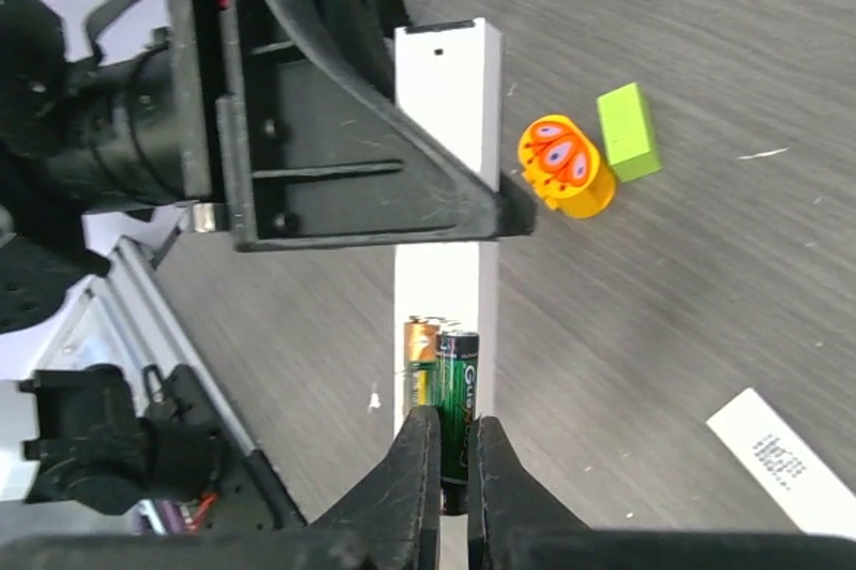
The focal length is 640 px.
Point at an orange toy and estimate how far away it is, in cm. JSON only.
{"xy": [569, 176], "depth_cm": 37.9}
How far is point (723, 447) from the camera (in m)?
0.329
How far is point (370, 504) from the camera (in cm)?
8.8
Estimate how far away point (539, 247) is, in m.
0.416
